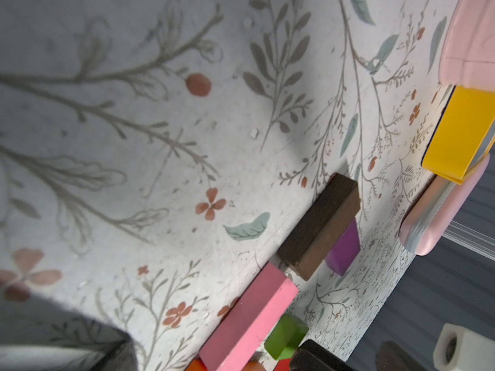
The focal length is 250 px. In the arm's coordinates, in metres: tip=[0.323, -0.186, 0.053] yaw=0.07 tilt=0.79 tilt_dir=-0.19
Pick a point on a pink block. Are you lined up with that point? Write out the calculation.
Pink block: pixel (250, 318)
Where the gripper would land if lowered straight down: (205, 295)
Gap right in the image ≈ 0.016 m
Gap up in the image ≈ -0.022 m
Image right, in the arm's axes = (cos(yaw), sin(yaw)) = (cos(0.07), sin(0.07)) = (0.998, 0.070)
Image up, in the arm's axes = (-sin(yaw), cos(yaw)) = (-0.070, 0.998)
Move = gap right × image right + gap up × image up = 0.016 × (0.998, 0.070) + (-0.022) × (-0.070, 0.998) = (0.018, -0.021) m
Target = tip + move = (0.323, -0.186) + (0.018, -0.021) = (0.341, -0.207) m
Distance to move = √(0.018² + (-0.021)²) = 0.028 m
Lined up (within 0.02 m)? 0.028 ≥ 0.02, so no
